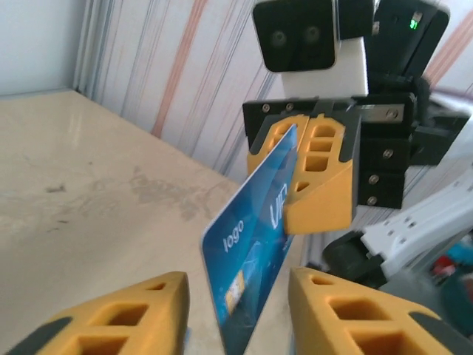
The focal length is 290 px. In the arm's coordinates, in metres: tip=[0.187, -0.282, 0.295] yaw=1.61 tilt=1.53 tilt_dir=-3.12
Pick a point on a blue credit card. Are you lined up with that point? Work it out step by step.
Blue credit card: pixel (245, 242)
Spot straight below the gripper: (236, 280)
Gap right in the picture ≈ -0.003 m
Gap up in the picture ≈ 0.002 m
Picture right, in the arm's axes = (cos(yaw), sin(yaw)) = (cos(1.61), sin(1.61)) = (-0.039, 0.999)
Picture up, in the arm's axes = (-sin(yaw), cos(yaw)) = (-0.999, -0.039)
Move = gap right · picture right + gap up · picture up = -0.003 · (-0.039, 0.999) + 0.002 · (-0.999, -0.039) = (-0.002, -0.003) m
Target = tip + move = (0.187, -0.282) + (-0.002, -0.003) = (0.185, -0.285) m
Distance to move = √((-0.002)² + (-0.003)²) = 0.004 m
Lined up (within 0.02 m)? 0.004 < 0.02, so yes
